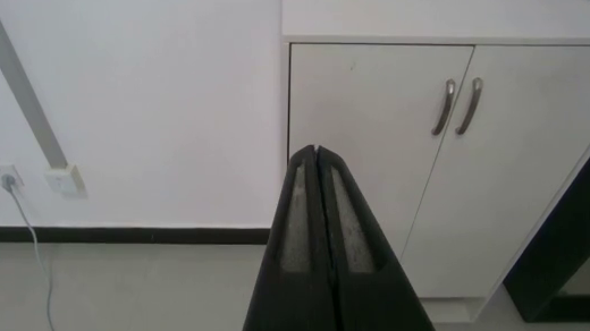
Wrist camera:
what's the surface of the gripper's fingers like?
they're dark with greyish, rough-looking patches on them.
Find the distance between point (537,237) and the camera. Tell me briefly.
Close to 913 millimeters.
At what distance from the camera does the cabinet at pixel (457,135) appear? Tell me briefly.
It's roughly 569 millimeters from the lens.
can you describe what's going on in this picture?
a dark gripper points into a plain room with a white wall and a pale floor. there's a white cabinet with curved metal handles on the right, and a cable plugged in at the wall on the left. a dark baseboard runs along the bottom of the wall.
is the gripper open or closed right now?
it looks closed
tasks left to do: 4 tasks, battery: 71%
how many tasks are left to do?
4 tasks
